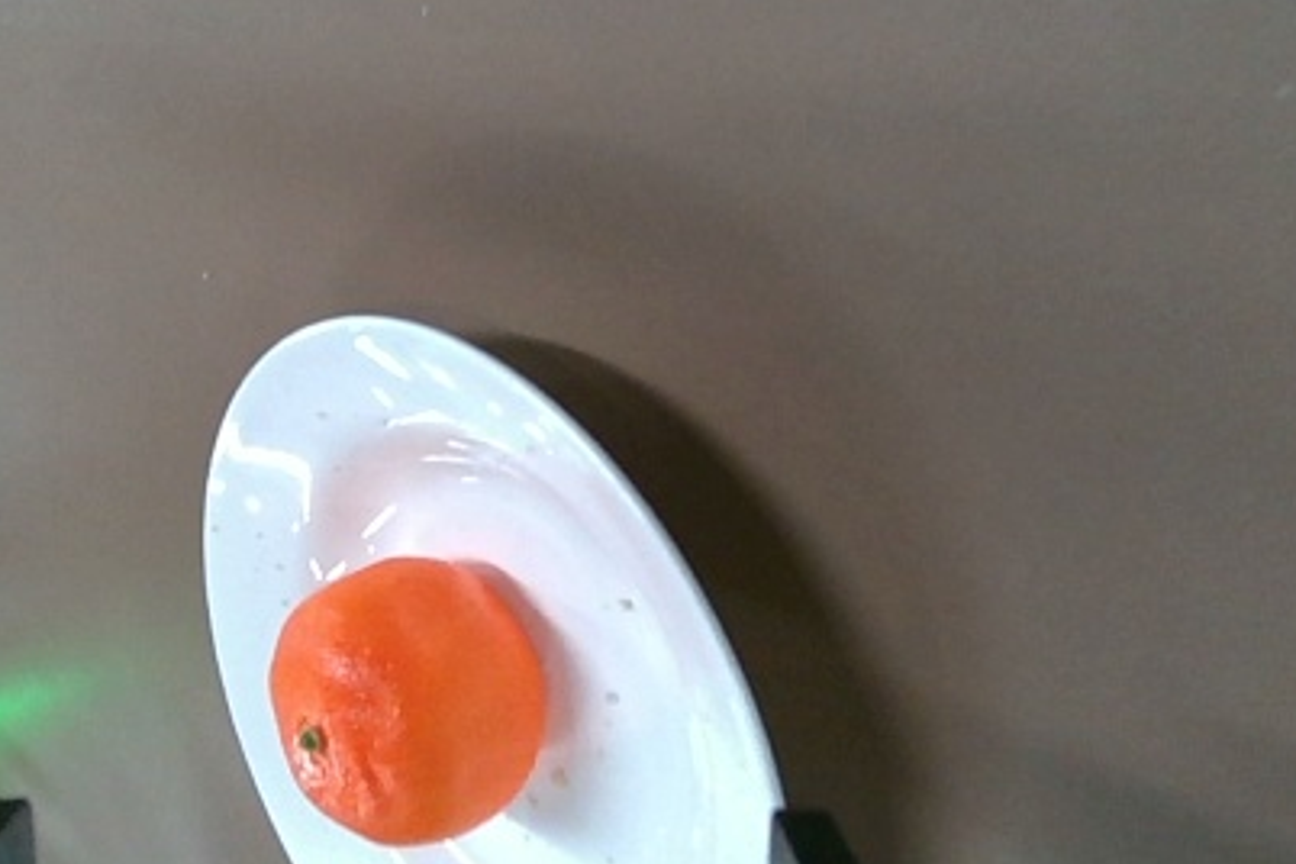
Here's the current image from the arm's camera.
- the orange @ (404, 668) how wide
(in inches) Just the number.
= 2.7
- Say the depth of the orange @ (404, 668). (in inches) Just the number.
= 11.9
